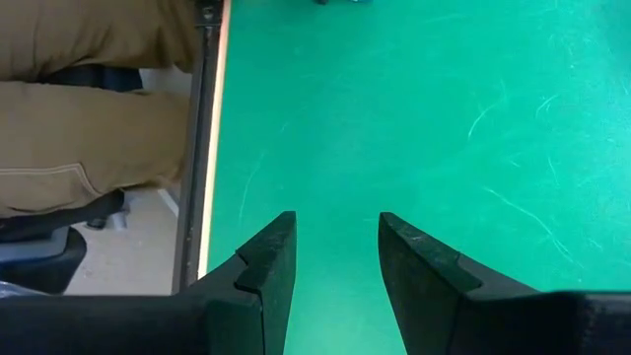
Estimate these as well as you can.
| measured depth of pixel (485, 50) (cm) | 24.4 |
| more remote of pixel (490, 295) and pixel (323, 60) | pixel (323, 60) |
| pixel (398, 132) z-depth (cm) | 24.3 |
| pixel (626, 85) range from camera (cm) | 23.1 |
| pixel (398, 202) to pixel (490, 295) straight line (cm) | 18.2 |
